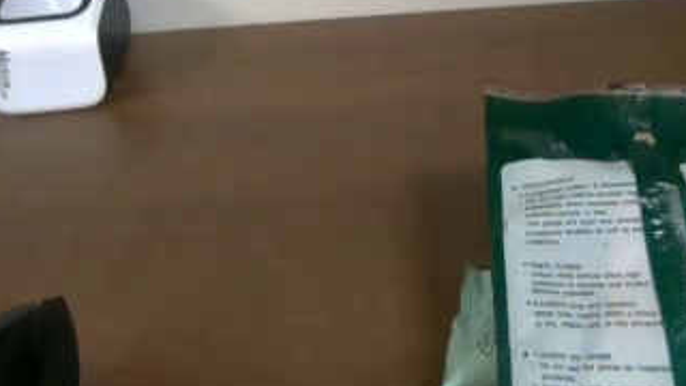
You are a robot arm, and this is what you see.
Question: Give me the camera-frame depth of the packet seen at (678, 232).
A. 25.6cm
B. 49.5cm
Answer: A

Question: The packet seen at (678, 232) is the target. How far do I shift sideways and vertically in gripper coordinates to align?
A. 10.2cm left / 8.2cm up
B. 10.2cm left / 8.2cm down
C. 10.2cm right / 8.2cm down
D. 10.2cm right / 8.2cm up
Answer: C

